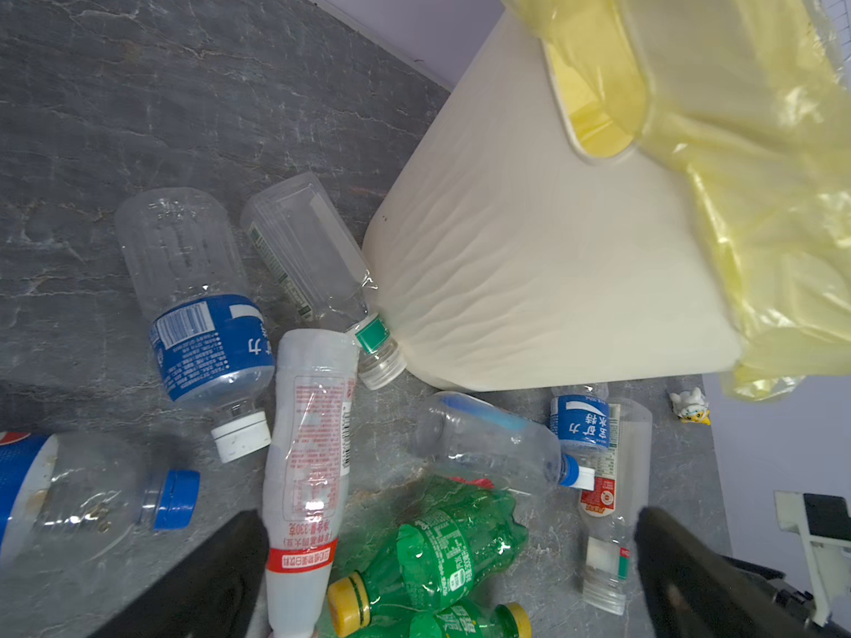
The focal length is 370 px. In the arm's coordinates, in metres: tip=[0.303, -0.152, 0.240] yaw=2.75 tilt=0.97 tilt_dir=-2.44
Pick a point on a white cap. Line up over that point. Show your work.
White cap: pixel (242, 437)
Where the gripper would land: (276, 497)
Offset right in the picture ≈ -0.025 m
Offset up in the picture ≈ 0.033 m
Picture right, in the arm's axes = (cos(yaw), sin(yaw)) = (cos(2.75), sin(2.75)) = (-0.924, 0.382)
Picture up, in the arm's axes = (-sin(yaw), cos(yaw)) = (-0.382, -0.924)
Move = offset right × picture right + offset up × picture up = -0.025 × (-0.924, 0.382) + 0.033 × (-0.382, -0.924) = (0.010, -0.040) m
New position = tip + move = (0.303, -0.152) + (0.010, -0.040) = (0.313, -0.192) m
Distance to move = √(0.010² + (-0.040)²) = 0.041 m
Lined up before moving (within 0.02 m)? 0.041 ≥ 0.02, so no
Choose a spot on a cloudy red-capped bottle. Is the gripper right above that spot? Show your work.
Cloudy red-capped bottle: pixel (307, 470)
Where the gripper would land: (276, 497)
Offset right in the picture ≈ 0.015 m
Offset up in the picture ≈ 0.015 m
Picture right, in the arm's axes = (cos(yaw), sin(yaw)) = (cos(2.75), sin(2.75)) = (-0.924, 0.382)
Picture up, in the arm's axes = (-sin(yaw), cos(yaw)) = (-0.382, -0.924)
Move = offset right × picture right + offset up × picture up = 0.015 × (-0.924, 0.382) + 0.015 × (-0.382, -0.924) = (-0.020, -0.008) m
New position = tip + move = (0.303, -0.152) + (-0.020, -0.008) = (0.283, -0.160) m
Distance to move = √((-0.020)² + (-0.008)²) = 0.022 m
Lined up (within 0.02 m)? 0.022 ≥ 0.02, so no
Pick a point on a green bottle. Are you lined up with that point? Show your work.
Green bottle: pixel (439, 545)
Where the gripper would land: (276, 497)
Offset right in the picture ≈ 0.115 m
Offset up in the picture ≈ -0.034 m
Picture right, in the arm's axes = (cos(yaw), sin(yaw)) = (cos(2.75), sin(2.75)) = (-0.924, 0.382)
Picture up, in the arm's axes = (-sin(yaw), cos(yaw)) = (-0.382, -0.924)
Move = offset right × picture right + offset up × picture up = 0.115 × (-0.924, 0.382) + (-0.034) × (-0.382, -0.924) = (-0.093, 0.075) m
New position = tip + move = (0.303, -0.152) + (-0.093, 0.075) = (0.210, -0.077) m
Distance to move = √((-0.093)² + 0.075²) = 0.119 m
Lined up (within 0.02 m)? 0.119 ≥ 0.02, so no
